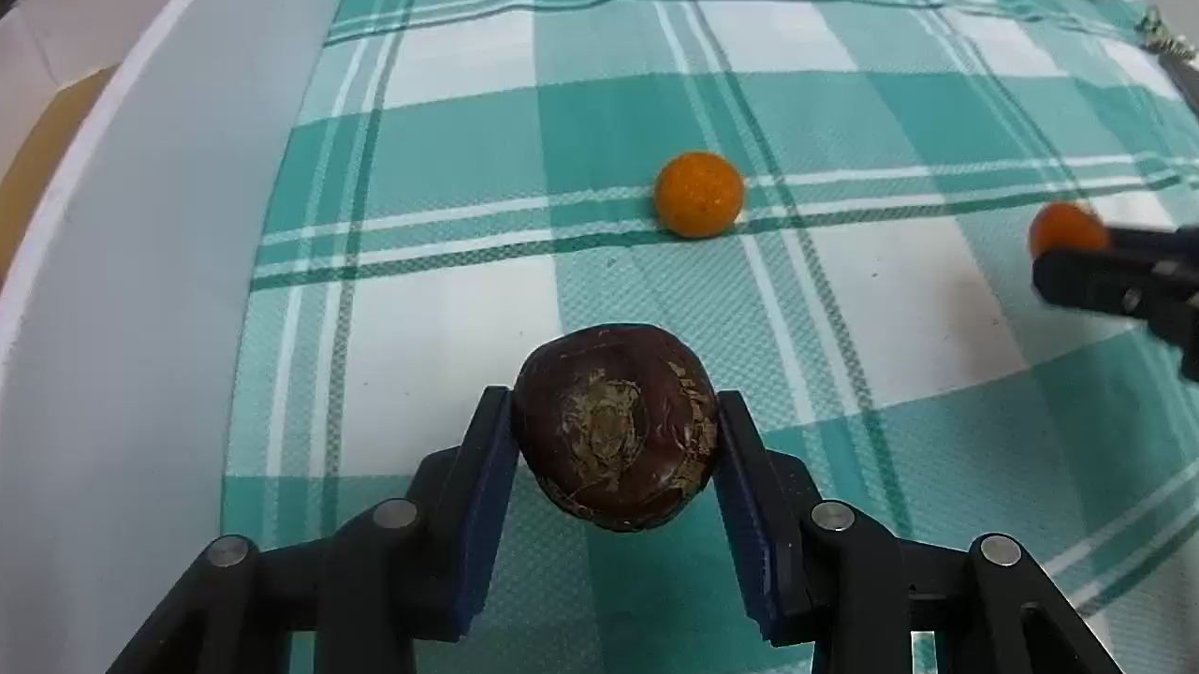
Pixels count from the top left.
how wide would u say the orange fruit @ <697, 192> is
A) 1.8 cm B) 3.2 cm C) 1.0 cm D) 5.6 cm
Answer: B
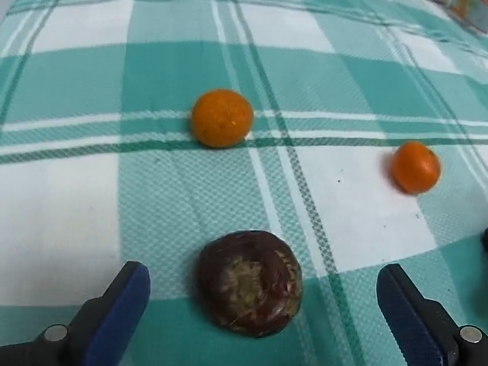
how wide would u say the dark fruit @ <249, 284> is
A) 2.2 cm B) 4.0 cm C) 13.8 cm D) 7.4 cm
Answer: B
